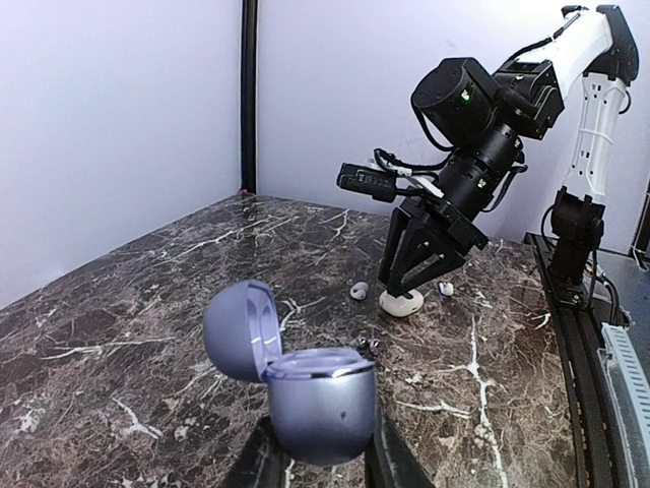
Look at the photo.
Tell me: point (466, 217) or point (415, 147), which is nearer the camera? Answer: point (466, 217)
Checking: how far is point (322, 118) from my camera right now? Answer: about 80.9cm
Point (257, 364) — depth? Answer: about 7.8cm
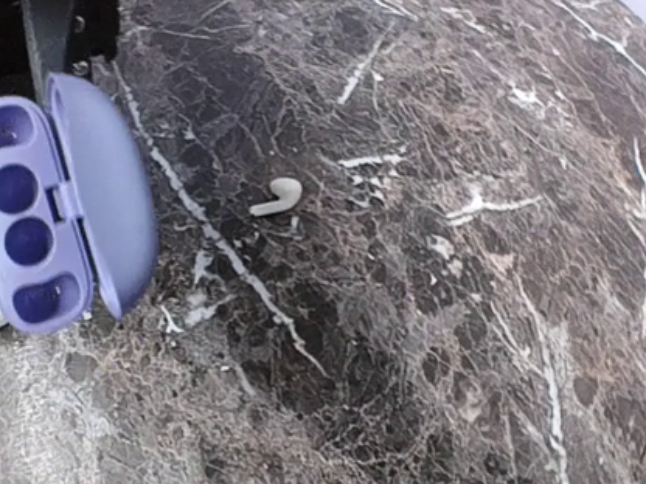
Tell me: point (230, 422) or point (637, 92), which is nearer the camera? Answer: point (230, 422)
Checking: how far is point (435, 89) from my camera right now? Answer: about 36.5cm
Point (171, 383) — depth? Answer: about 23.7cm
